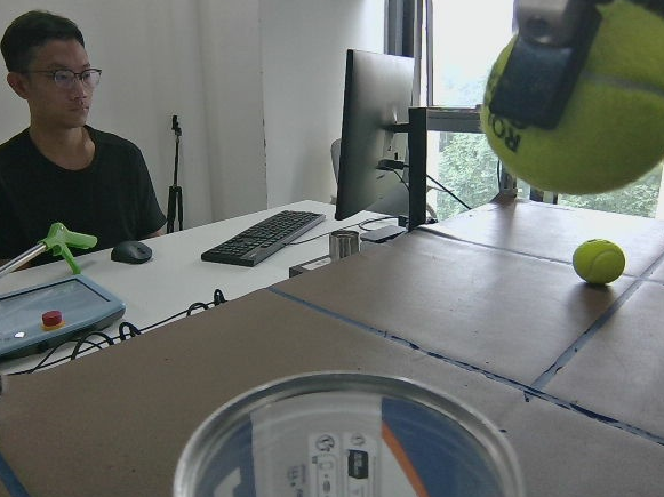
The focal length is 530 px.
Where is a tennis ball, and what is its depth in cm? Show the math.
Location: (598, 259)
Edges: (599, 239), (599, 283)
Apparent size = 283 - 239 = 44 px
Actual size: about 6.4 cm
Distance = focal length * actual size / apparent size = 530 * 6.4 / 44 = 77.1 cm
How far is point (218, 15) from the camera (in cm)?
232.5
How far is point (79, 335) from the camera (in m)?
0.861
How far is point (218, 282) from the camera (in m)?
1.081
